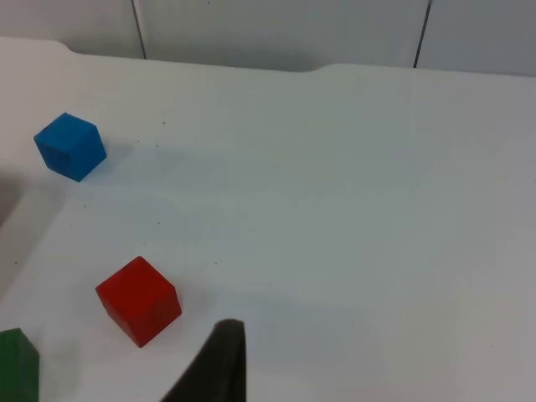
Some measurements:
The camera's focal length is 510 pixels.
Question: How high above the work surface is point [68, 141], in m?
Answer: 0.049 meters

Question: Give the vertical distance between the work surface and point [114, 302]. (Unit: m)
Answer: 0.047 meters

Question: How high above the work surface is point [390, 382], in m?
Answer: 0.000 meters

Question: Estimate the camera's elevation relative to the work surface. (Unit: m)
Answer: 0.427 meters

